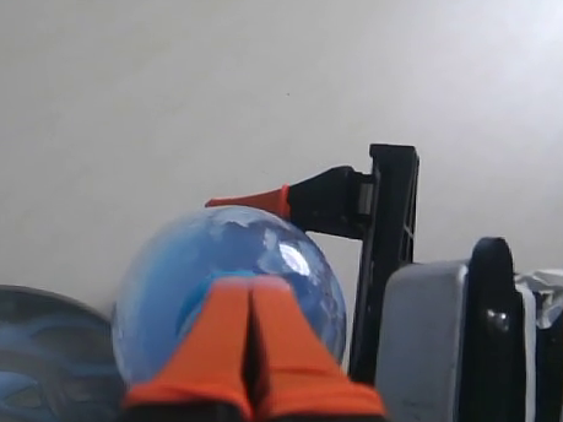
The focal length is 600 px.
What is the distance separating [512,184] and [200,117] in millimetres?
252

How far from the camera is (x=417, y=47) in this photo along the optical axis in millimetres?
507

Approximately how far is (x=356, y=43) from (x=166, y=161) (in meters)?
0.191

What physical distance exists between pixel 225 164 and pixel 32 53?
0.152 metres

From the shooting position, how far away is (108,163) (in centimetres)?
39.3

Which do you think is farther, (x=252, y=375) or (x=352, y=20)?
(x=352, y=20)

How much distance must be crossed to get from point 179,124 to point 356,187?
19.7 cm

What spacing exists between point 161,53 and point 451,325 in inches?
11.86

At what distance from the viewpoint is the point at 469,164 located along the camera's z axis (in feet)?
1.585

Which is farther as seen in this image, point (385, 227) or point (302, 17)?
point (302, 17)

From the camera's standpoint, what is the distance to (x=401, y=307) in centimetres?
22.8

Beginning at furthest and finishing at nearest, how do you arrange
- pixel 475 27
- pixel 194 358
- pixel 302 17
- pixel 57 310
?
1. pixel 475 27
2. pixel 302 17
3. pixel 57 310
4. pixel 194 358

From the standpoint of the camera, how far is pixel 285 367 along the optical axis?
3.47 inches

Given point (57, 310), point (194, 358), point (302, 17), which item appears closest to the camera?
point (194, 358)

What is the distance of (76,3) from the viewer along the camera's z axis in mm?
422

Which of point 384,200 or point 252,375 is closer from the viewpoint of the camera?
point 252,375

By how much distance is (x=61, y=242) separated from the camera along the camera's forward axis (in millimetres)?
369

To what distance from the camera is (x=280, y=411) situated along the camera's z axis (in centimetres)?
7.7

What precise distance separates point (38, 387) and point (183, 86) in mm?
217

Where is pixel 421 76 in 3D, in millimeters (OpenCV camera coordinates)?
(115, -110, 498)

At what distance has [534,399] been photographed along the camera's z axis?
24.2 centimetres

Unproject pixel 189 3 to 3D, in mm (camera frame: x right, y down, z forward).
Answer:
(-70, -159, 451)

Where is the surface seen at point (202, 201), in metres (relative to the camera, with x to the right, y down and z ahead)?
(-0.053, -0.006, 0.405)
